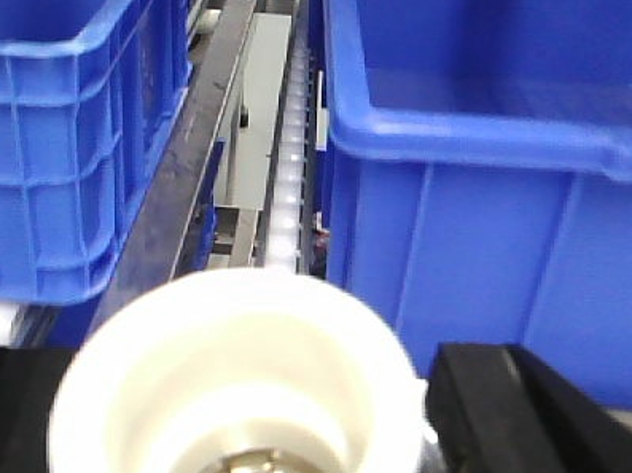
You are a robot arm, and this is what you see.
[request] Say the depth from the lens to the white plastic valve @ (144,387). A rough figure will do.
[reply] 10 cm
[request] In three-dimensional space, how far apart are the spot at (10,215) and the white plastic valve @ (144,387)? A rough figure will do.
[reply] 37 cm
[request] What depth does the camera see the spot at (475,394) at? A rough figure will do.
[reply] 10 cm
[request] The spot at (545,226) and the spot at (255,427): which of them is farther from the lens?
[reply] the spot at (545,226)
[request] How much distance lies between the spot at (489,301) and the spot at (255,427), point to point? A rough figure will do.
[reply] 33 cm
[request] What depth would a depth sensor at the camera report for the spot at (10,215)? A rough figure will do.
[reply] 44 cm
